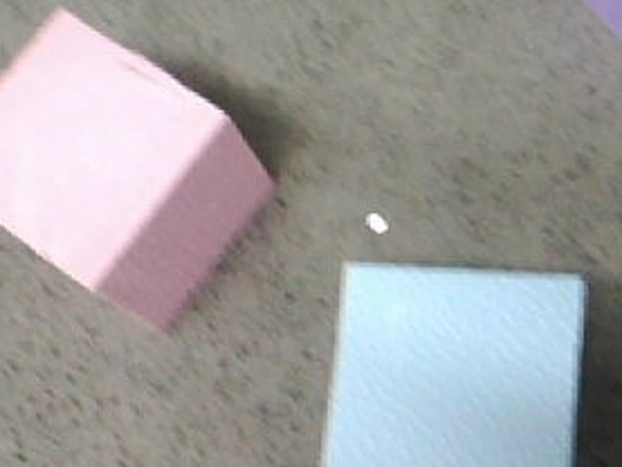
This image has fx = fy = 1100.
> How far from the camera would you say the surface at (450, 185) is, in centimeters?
Its depth is about 34.4 cm.
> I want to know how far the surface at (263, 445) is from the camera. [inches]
Approximately 13.0 in.
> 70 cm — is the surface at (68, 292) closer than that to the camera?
yep
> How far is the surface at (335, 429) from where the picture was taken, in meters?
Close to 0.266 m.
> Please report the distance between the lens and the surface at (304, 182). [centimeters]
The camera is 35.4 cm from the surface at (304, 182).
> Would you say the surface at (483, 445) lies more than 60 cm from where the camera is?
nope
